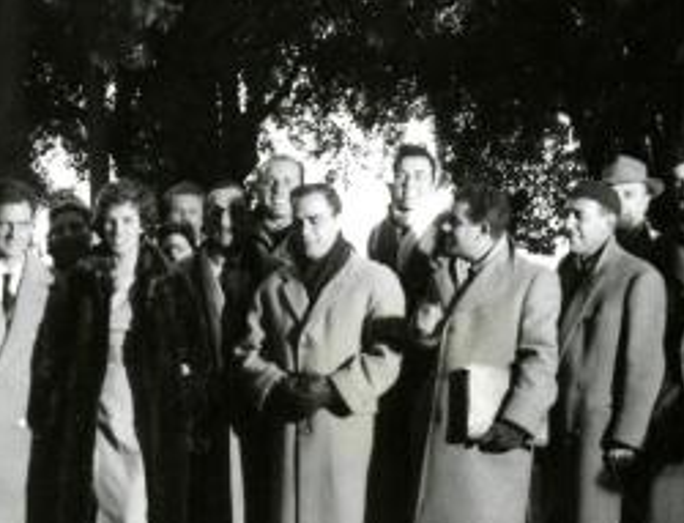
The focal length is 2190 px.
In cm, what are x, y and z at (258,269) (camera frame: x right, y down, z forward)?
(-39, 4, 1035)

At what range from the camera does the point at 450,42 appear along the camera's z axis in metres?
32.2

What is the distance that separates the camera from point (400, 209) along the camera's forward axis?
10689mm

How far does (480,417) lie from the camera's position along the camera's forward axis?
9514 millimetres

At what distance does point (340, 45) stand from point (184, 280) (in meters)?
25.3

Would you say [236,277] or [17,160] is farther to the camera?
[17,160]

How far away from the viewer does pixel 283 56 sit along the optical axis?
119ft

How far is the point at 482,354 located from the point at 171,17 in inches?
887

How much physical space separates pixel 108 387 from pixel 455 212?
174cm

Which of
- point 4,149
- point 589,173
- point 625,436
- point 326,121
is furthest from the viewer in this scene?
point 326,121

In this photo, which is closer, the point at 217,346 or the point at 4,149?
the point at 217,346

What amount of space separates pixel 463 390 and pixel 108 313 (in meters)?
1.61

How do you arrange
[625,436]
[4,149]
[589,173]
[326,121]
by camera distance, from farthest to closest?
[326,121] → [589,173] → [4,149] → [625,436]

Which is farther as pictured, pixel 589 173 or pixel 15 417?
pixel 589 173

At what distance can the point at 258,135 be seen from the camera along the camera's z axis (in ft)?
126

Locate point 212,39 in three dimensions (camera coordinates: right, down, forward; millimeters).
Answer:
(-2046, -3488, 34598)

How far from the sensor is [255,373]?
9906 mm

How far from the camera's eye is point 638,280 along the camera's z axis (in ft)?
31.4

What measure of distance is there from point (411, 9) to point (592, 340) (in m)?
24.1

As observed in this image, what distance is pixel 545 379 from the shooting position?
31.5 feet

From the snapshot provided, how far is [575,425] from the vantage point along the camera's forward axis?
31.7 ft

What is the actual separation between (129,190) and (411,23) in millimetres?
23708

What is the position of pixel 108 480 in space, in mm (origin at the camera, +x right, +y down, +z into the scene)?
(-1030, 966, 9614)
